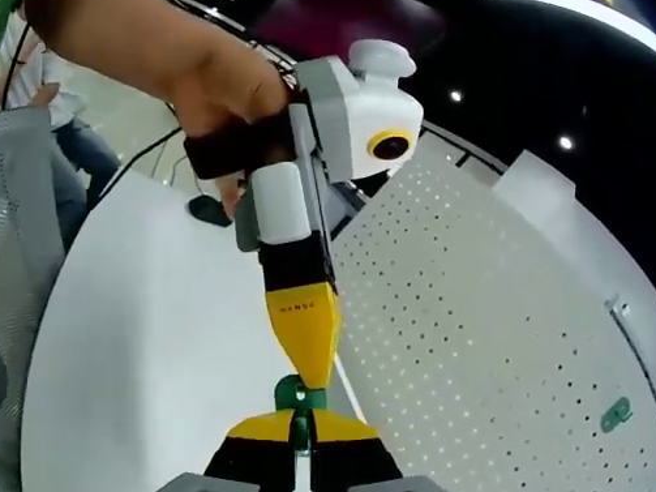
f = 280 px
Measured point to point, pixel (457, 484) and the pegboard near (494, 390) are 5.2 inches apart.
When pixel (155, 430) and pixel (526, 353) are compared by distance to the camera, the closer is pixel (155, 430).
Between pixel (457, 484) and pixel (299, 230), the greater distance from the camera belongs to pixel (457, 484).
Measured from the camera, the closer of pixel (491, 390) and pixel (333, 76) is pixel (333, 76).
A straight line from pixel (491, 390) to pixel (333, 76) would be 13.7 inches long.
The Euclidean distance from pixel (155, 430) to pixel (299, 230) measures 8.7 inches.
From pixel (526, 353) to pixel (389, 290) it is 9.1 inches.
